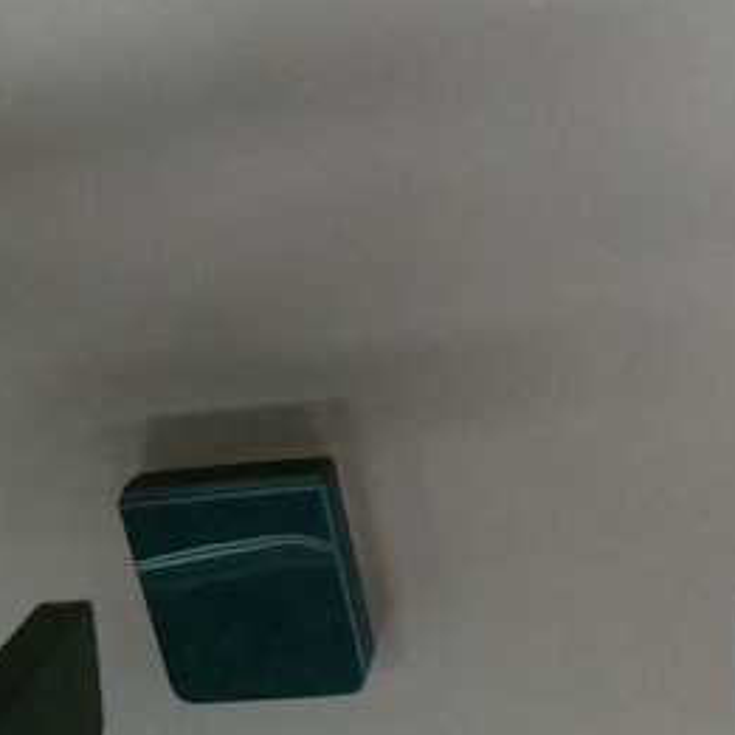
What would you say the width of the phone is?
~73 mm

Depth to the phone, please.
~361 mm

